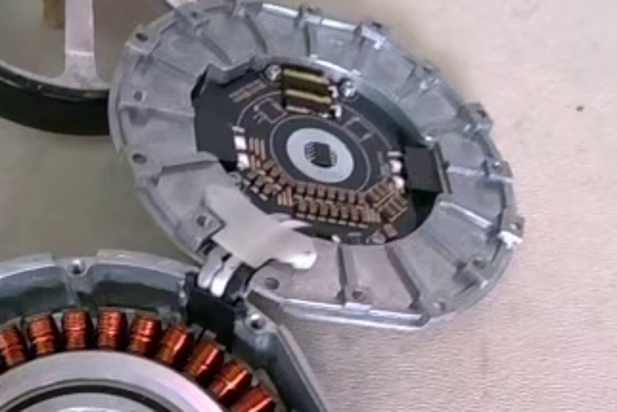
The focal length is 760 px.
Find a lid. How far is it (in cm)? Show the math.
Location: (305, 156)
Edges: (109, 108), (522, 220)
Apparent span = sqrt((522 - 109)^2 + (220 - 108)^2) = 428 px
Real span: about 8.9 cm
Depth = focal length * real span / apparent span = 760 * 8.9 / 428 = 15.8 cm
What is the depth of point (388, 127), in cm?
17.8
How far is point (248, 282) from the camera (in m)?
0.131
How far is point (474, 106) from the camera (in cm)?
18.2
